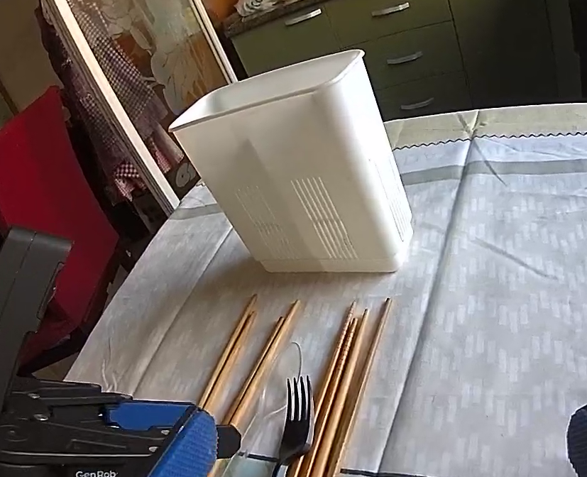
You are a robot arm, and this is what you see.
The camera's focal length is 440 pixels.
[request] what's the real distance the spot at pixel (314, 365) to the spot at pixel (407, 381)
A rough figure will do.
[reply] roughly 3 inches
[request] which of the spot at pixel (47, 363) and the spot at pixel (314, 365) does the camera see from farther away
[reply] the spot at pixel (47, 363)
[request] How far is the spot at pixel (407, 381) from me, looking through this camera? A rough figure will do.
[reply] roughly 10 inches
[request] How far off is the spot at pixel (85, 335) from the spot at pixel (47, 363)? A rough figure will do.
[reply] roughly 8 inches
